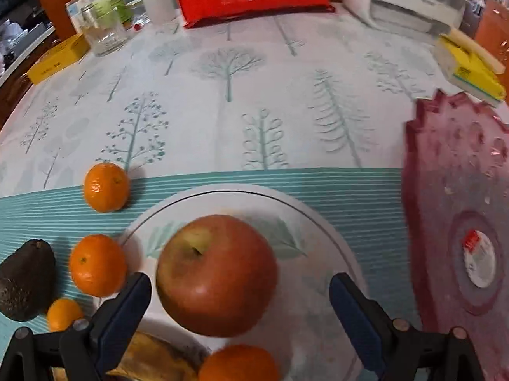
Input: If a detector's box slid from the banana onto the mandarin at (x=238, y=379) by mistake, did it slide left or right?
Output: Right.
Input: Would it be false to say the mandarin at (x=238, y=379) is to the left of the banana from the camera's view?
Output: Yes.
